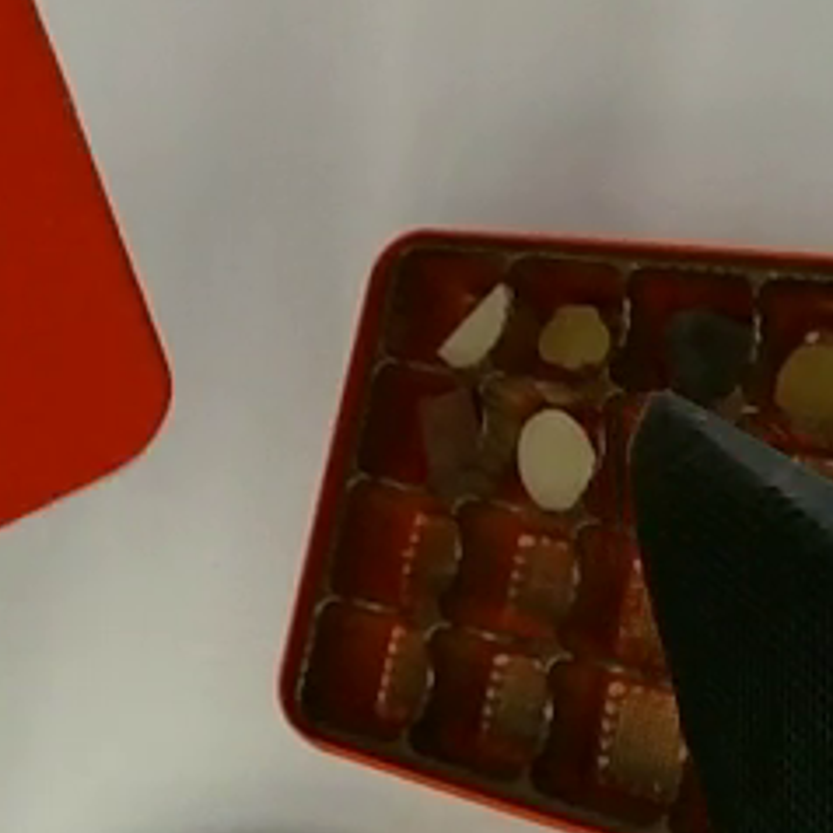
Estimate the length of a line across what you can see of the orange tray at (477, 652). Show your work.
Physical size: about 18.2 cm
Edge pixels: (549, 821), (681, 248)
Apparent size = sqrt((681 - 549)^2 + (821 - 248)^2) = 588 px
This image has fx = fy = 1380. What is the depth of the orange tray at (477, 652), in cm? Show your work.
Depth = focal length * physical size / apparent size = 1380 * 18.2 / 588 = 42.7 cm
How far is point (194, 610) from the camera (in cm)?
56.1
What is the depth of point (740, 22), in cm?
50.9
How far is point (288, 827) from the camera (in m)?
0.509
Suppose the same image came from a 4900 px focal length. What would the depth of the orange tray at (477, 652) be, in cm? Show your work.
Depth = focal length * physical size / apparent size = 4900 * 18.2 / 588 = 151.7 cm
